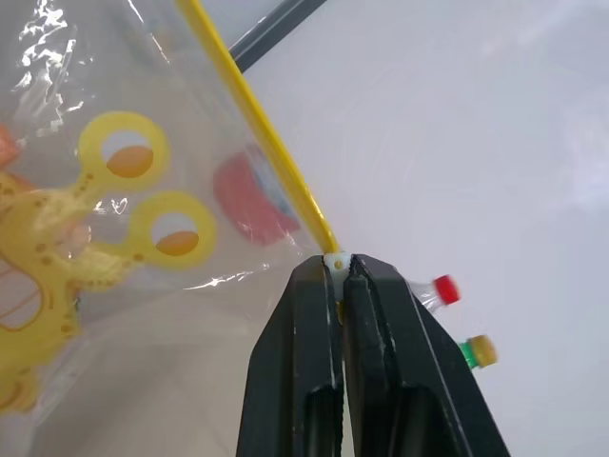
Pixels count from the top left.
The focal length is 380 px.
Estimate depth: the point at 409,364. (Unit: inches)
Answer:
I'd say 2.4 in.
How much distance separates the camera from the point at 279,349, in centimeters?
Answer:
Roughly 6.4 cm from the viewpoint.
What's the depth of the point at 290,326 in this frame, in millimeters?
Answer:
Depth: 68 mm.
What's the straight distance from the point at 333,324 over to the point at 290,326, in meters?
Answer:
Best guess: 0.008 m.
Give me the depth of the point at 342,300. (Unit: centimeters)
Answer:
Roughly 8.3 cm.
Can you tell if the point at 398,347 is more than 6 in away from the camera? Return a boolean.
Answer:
false
